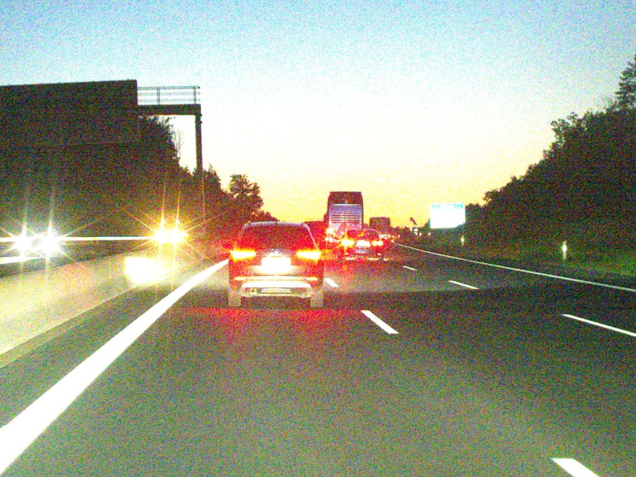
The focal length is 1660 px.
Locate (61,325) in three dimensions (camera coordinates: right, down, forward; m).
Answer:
(-3.55, 1.21, 22.93)

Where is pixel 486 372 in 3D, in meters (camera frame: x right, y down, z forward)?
(1.81, 1.42, 17.91)

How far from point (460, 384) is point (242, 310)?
40.1 ft

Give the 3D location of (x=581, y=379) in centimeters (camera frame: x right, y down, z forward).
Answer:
(271, 145, 1721)

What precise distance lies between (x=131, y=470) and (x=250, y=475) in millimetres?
761

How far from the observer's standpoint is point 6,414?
43.8 feet

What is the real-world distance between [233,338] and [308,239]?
6.01 m

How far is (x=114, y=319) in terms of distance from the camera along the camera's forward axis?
86.5ft

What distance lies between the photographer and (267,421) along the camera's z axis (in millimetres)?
13162

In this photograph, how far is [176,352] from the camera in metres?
19.8

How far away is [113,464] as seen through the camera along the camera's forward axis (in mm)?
10529

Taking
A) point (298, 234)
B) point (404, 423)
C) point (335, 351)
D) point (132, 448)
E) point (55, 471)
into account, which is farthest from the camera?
point (298, 234)

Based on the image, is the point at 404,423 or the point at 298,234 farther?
the point at 298,234

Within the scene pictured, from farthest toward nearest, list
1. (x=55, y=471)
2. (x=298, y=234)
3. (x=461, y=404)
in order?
(x=298, y=234) > (x=461, y=404) > (x=55, y=471)

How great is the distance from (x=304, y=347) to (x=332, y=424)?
27.5 feet

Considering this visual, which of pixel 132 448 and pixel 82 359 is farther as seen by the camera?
pixel 82 359

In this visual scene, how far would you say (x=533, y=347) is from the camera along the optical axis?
71.7 ft

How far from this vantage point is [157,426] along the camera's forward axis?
12741mm

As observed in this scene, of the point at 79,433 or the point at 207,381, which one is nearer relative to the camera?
the point at 79,433

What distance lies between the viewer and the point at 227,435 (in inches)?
482

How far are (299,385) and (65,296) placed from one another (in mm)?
9297

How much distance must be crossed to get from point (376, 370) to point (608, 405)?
373 centimetres

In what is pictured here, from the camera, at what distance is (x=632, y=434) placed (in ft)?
42.2
